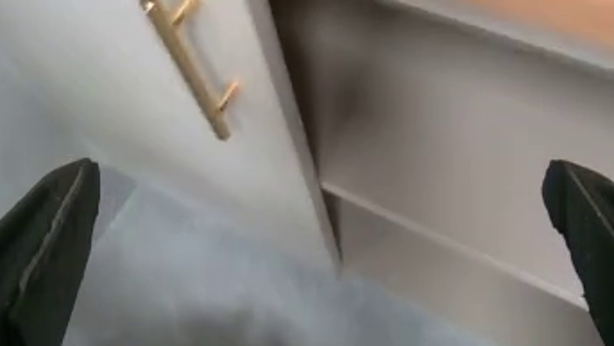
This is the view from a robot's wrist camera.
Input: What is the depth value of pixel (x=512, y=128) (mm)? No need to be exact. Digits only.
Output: 578
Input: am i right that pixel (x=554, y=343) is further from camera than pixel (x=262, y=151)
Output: yes
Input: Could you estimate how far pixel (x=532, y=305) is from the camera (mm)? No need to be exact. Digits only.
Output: 804
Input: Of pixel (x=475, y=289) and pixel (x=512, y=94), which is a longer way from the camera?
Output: pixel (x=475, y=289)
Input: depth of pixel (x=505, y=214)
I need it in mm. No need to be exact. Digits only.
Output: 553
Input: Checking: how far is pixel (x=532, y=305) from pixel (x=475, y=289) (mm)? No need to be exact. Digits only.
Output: 77
